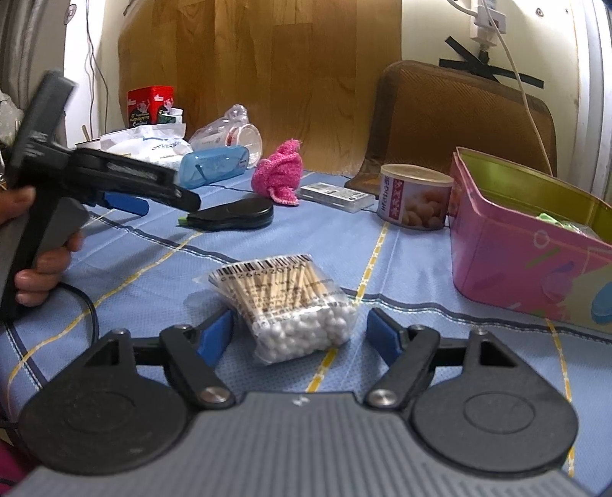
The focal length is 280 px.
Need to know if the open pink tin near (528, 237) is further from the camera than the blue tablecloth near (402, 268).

No

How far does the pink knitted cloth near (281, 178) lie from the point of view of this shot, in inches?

13.1 inches

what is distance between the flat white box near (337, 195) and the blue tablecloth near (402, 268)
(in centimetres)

15.2 centimetres

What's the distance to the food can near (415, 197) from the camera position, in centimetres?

27.1 centimetres

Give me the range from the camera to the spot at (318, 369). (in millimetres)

131 millimetres

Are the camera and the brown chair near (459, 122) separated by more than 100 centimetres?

No

